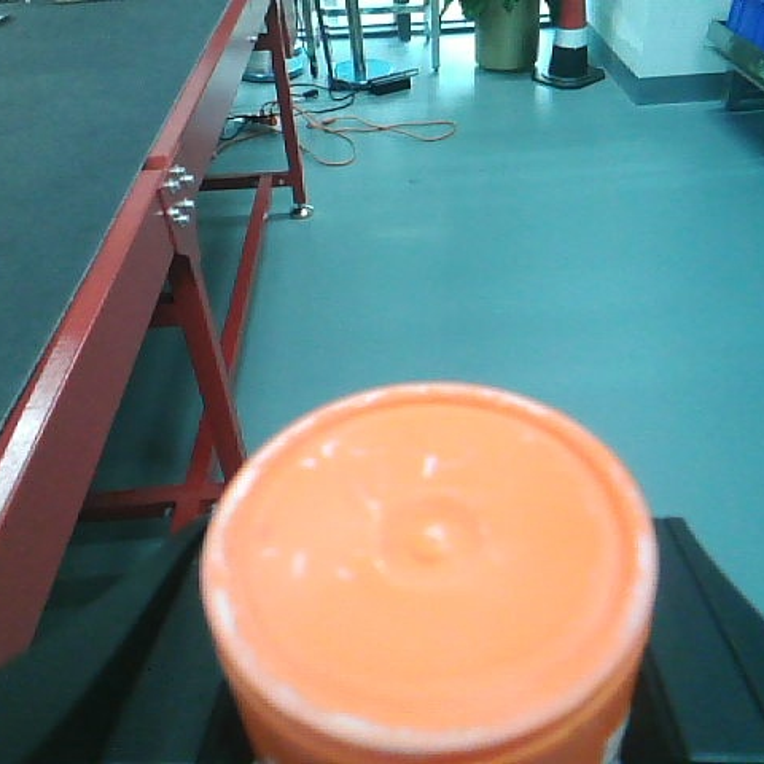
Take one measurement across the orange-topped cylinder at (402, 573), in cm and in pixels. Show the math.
True span ≈ 5.0 cm
Edges: (201, 573), (656, 573)
Apparent span = 656 - 201 = 455 px
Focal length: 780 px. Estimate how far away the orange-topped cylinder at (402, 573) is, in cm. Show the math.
Depth = focal length · true span / apparent span = 780 · 5.0 / 455 = 8.6 cm
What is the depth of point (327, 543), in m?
0.090
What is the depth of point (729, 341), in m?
1.854
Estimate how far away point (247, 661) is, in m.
0.080
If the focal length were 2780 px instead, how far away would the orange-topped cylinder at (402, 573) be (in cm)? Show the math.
Depth = focal length · true span / apparent span = 2780 · 5.0 / 455 = 30.5 cm
